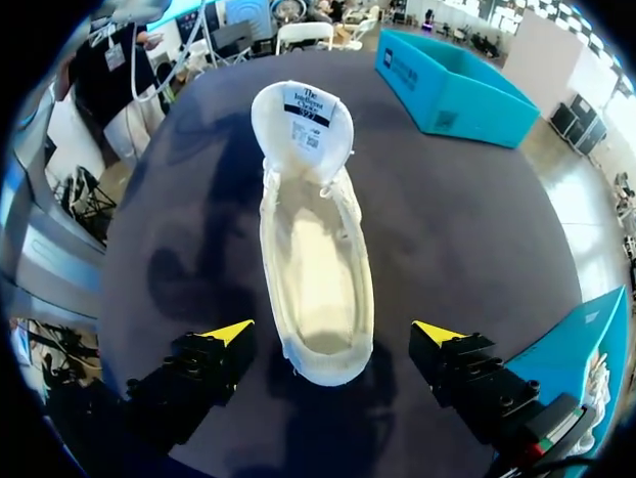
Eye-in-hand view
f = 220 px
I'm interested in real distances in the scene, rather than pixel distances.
- need distance the point at (214, 316) to the point at (264, 107)
- approx. 9 inches
- Depth reading at the point at (214, 316)?
- approx. 9 inches
- What depth would a depth sensor at the camera report for the point at (187, 116)?
- approx. 17 inches
- For this image, is the point at (231, 258) less than 20 inches away from the camera?
- yep
